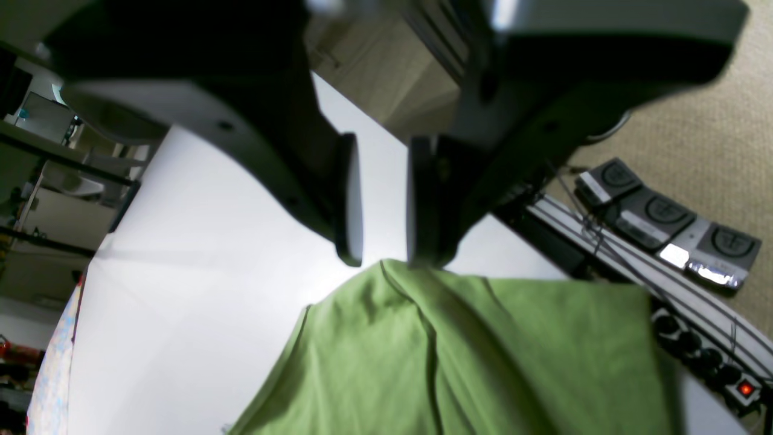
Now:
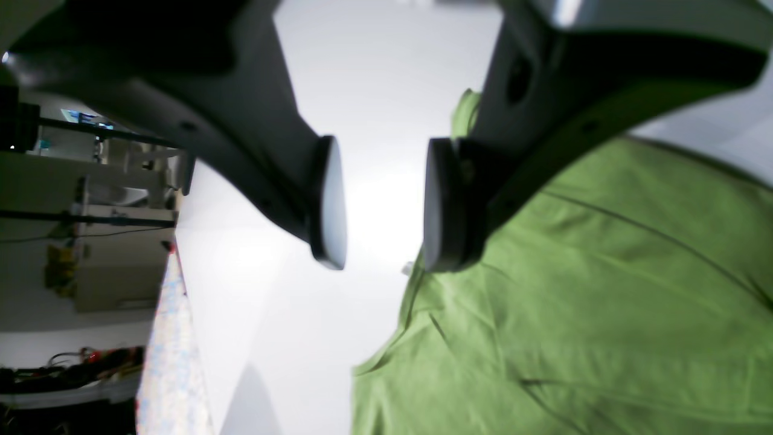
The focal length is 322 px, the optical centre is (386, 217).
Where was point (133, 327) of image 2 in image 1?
[41, 328]
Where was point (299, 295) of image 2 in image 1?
[150, 408]
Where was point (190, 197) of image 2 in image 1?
[114, 236]
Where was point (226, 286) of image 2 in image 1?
[104, 354]
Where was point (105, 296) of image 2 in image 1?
[25, 287]
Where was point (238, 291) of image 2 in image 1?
[111, 368]
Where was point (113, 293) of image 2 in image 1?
[33, 286]
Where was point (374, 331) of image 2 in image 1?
out of view
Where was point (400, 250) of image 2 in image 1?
[231, 415]
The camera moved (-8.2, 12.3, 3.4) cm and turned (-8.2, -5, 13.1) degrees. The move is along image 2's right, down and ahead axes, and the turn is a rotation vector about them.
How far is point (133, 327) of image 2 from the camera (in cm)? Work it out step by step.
In image 1: (41, 328)
Lens distortion: small
With the camera's turn undone = (41, 328) rotated by (8.2, 5, -13.1) degrees = (135, 334)
Shift in y = 334 - 327 = 7 px, too small to triangulate
Depth by eye ≈ 331.6 cm
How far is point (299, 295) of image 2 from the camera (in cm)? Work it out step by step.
In image 1: (150, 408)
Lens distortion: small
With the camera's turn undone = (150, 408) rotated by (8.2, 5, -13.1) degrees = (244, 381)
Shift in y = 381 - 295 = 86 px
Pixels from centre = 381 - 217 = 164 px
Depth = (focal length · move down - pixels from centre · move ahead) / shift = (322 · 12.3 - 164 · 3.4) / 86 = (3960.6 - 557.6) / 86 = 3403 / 86 = 39.6 cm
